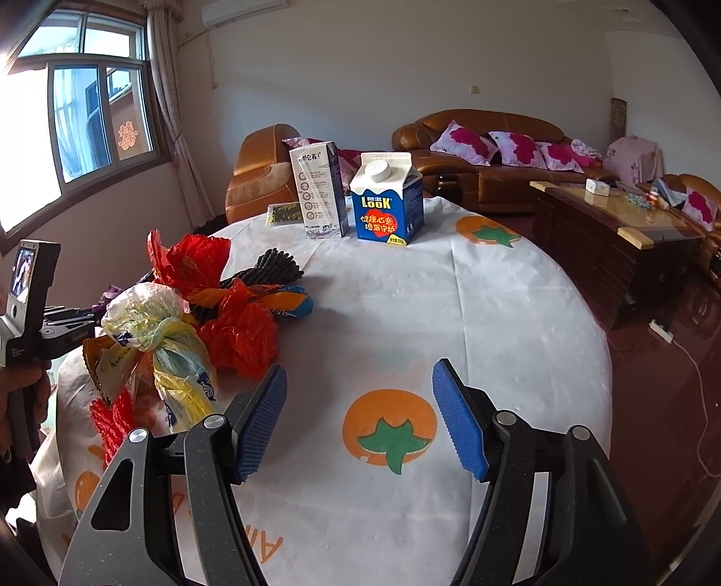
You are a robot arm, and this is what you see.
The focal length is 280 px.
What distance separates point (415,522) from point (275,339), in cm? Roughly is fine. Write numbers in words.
Fifteen centimetres

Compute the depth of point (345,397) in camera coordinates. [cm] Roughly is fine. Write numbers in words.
Seventeen centimetres

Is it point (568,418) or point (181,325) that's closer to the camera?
Point (568,418)

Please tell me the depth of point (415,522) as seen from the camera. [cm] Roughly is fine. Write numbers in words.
Nine centimetres

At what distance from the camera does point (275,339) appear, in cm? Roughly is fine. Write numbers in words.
Nineteen centimetres

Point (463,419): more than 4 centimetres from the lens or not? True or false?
True

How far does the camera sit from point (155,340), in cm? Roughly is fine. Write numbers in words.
Thirteen centimetres

